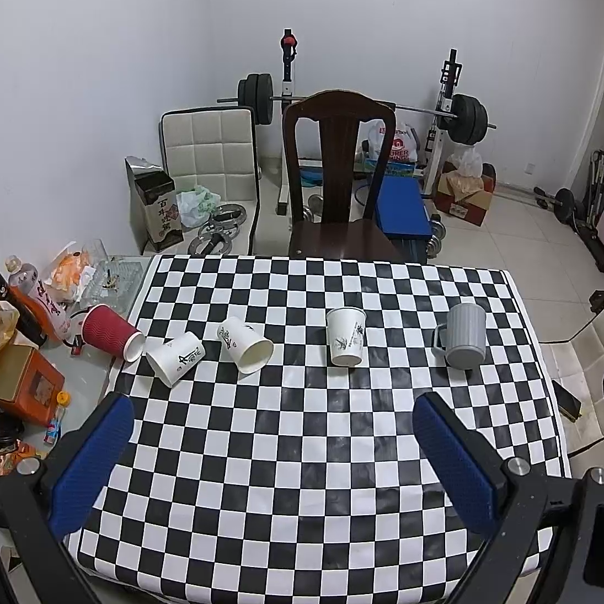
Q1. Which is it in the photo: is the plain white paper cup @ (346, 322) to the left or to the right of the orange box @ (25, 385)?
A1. right

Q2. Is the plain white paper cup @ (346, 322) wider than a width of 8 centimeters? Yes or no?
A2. no

